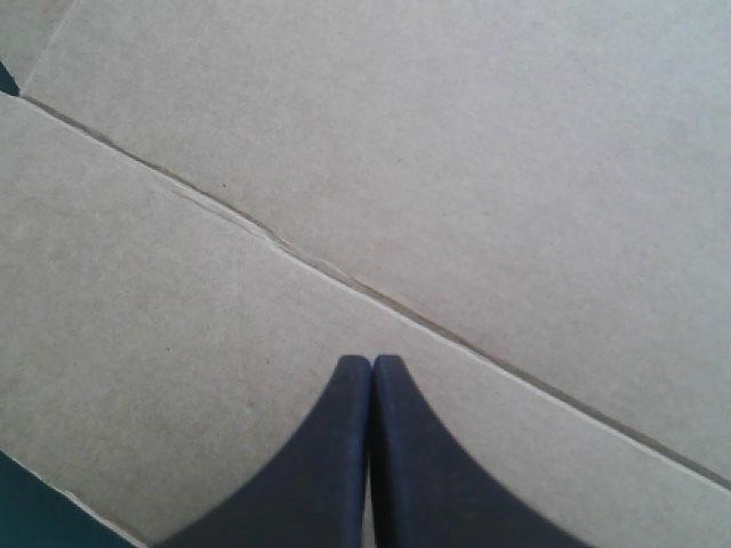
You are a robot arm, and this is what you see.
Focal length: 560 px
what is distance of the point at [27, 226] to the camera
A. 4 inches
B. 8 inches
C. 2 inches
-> B
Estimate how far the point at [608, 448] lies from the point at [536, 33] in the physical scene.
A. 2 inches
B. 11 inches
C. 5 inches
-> C
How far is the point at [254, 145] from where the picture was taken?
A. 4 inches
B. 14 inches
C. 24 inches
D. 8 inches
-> D
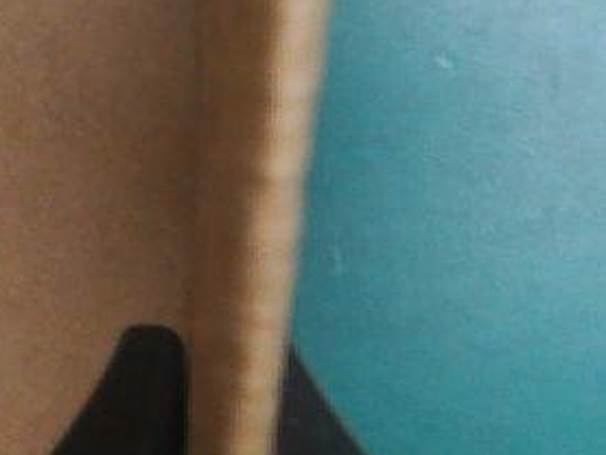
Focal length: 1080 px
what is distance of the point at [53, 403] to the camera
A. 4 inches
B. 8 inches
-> B
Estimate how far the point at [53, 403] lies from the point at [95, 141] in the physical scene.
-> 2 inches
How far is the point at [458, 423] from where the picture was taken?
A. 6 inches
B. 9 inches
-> B
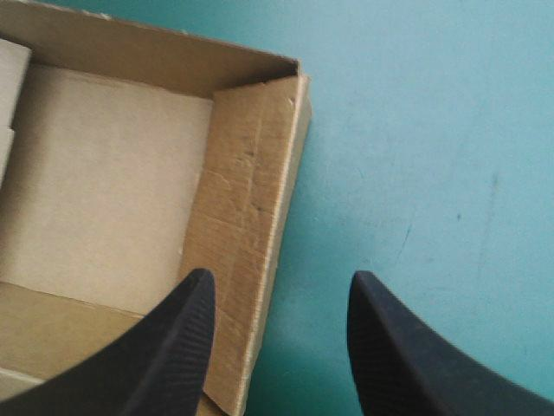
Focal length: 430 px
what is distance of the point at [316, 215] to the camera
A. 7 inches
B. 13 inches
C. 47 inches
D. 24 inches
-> B
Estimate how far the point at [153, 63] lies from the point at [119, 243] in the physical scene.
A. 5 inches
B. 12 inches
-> A
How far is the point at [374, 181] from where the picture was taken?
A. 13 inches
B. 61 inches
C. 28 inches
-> A
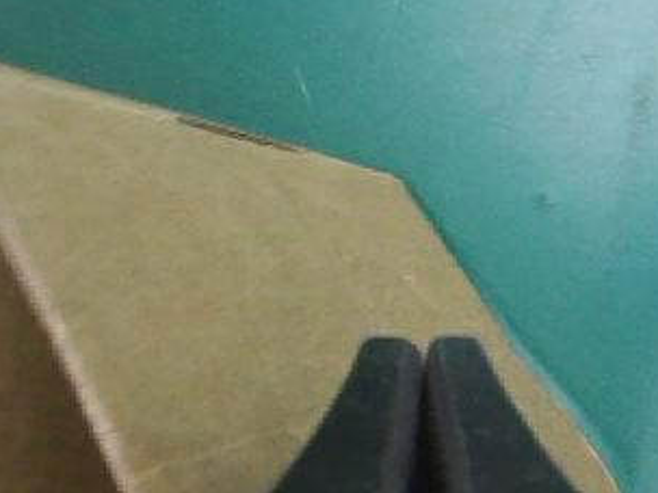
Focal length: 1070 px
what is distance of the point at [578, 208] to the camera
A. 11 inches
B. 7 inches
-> A
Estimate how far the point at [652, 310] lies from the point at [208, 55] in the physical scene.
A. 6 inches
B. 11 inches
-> A
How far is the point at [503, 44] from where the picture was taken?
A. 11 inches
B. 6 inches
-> A
